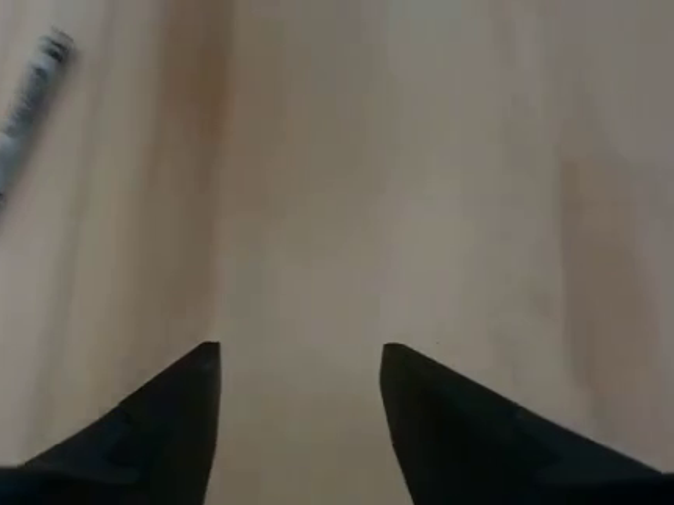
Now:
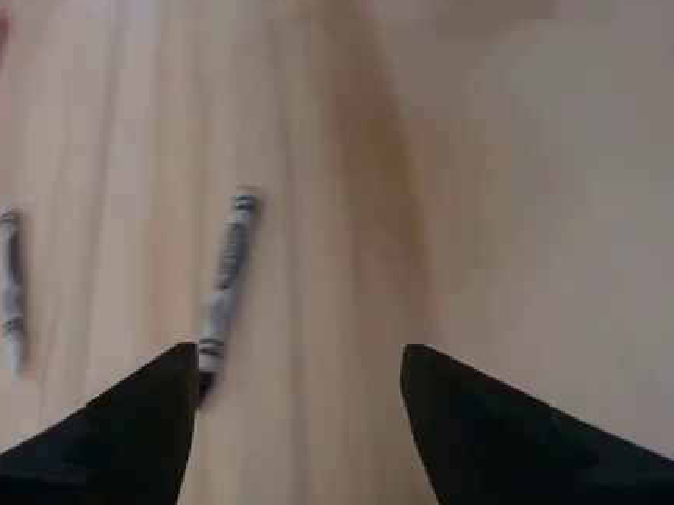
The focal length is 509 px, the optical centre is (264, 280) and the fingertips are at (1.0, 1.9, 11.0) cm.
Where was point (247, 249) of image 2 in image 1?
[47, 99]
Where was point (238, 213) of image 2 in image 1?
[45, 59]
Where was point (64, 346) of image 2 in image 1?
out of view
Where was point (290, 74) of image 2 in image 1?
out of view
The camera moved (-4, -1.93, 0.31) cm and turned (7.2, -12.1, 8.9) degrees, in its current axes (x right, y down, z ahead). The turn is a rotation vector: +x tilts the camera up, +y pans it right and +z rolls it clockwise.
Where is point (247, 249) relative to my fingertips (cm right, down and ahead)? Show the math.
In image 1: (47, 99)
Lens distortion: small
Corrected for the turn = (47, 99) rotated by (-7.2, 12.1, -8.9) degrees = (152, 202)
Shift in x = 152 - 247 = -95 px
Pixels from centre = 152 - 264 = -112 px
Depth = (focal length * move right - pixels from centre * move ahead) / shift = (509 * (-4) - (-112) * 0.31) / (-95) = (-2036 - (-34.72)) / (-95) = -2001.28 / (-95) = 21.1 cm
Right of the camera = (x - centre x) * depth / focal length = (247 - 264) * 21.1 / 509 = -0.7 cm
Down from the camera = (y - centre y) * depth / focal length = (249 - 280) * 21.1 / 509 = -1.3 cm
Offset = (right, down, depth) - fingertips = (-0.7, -1.3, 21.1) - (1.0, 1.9, 11.0) = (-1.7, -3.2, 10.1) cm
If I closed now, would that point be between the fingertips? no
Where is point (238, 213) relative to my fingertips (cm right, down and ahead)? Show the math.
In image 1: (45, 59)
Lens distortion: small
Corrected for the turn = (45, 59) rotated by (-7.2, 12.1, -8.9) degrees = (146, 168)
Shift in x = 146 - 238 = -92 px
Pixels from centre = 146 - 264 = -118 px
Depth = (focal length * move right - pixels from centre * move ahead) / shift = (509 * (-4) - (-118) * 0.31) / (-92) = (-2036 - (-36.58)) / (-92) = -1999.42 / (-92) = 21.7 cm
Right of the camera = (x - centre x) * depth / focal length = (238 - 264) * 21.7 / 509 = -1.1 cm
Down from the camera = (y - centre y) * depth / focal length = (213 - 280) * 21.7 / 509 = -2.9 cm
Offset = (right, down, depth) - fingertips = (-1.1, -2.9, 21.7) - (1.0, 1.9, 11.0) = (-2.1, -4.8, 10.7) cm
If I closed now, would that point be between the fingertips? no
